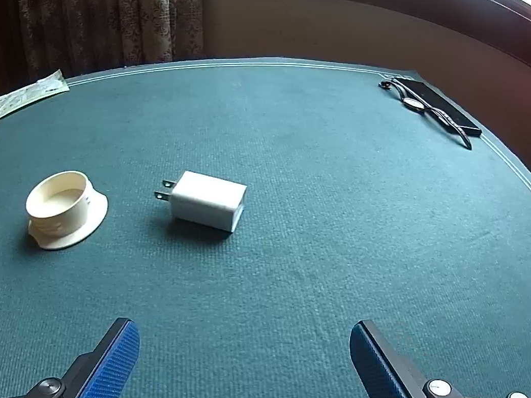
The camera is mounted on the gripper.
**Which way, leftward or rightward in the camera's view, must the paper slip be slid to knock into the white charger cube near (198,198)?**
rightward

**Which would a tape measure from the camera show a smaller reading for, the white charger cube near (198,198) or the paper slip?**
the white charger cube

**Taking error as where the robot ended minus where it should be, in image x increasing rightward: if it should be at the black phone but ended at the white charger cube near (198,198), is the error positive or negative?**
negative

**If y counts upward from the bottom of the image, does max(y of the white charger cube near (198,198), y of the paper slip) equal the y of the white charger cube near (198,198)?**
no

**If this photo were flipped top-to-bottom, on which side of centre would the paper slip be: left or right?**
left

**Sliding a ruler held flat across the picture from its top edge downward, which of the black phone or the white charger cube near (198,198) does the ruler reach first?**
the black phone

